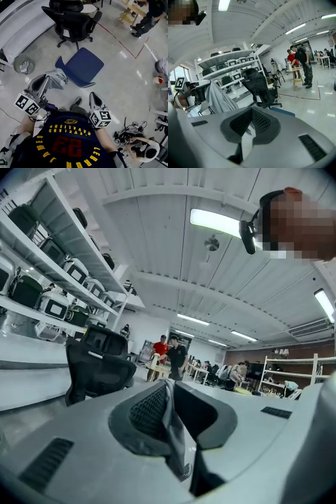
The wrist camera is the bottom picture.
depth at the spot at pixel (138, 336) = 4.97 metres
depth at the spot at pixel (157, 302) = 4.16 metres
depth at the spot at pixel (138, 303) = 4.63 metres
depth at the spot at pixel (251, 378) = 3.83 metres
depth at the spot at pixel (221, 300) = 2.36 metres
